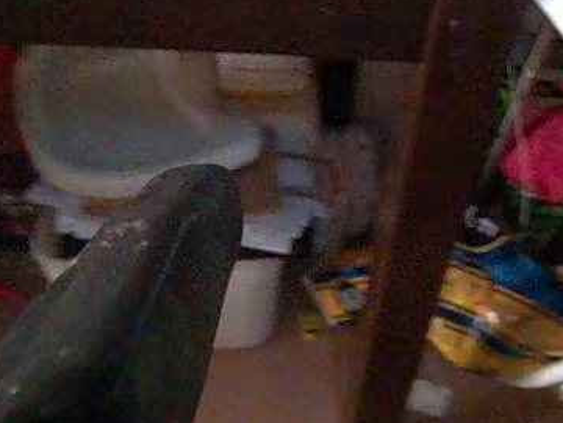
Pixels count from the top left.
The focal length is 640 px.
The z-distance from the camera to the point at x=299, y=270 is 107.4 centimetres.
Of the point at x=50, y=163 and the point at x=141, y=33, the one sitting further away is the point at x=50, y=163.
In this image, the depth of the point at x=383, y=242 is roughly 60.0 centimetres.
Along the camera's viewing axis, the point at x=501, y=303 is 85.2 centimetres out.
The distance from the camera to the point at x=480, y=91 is 45.0 centimetres.
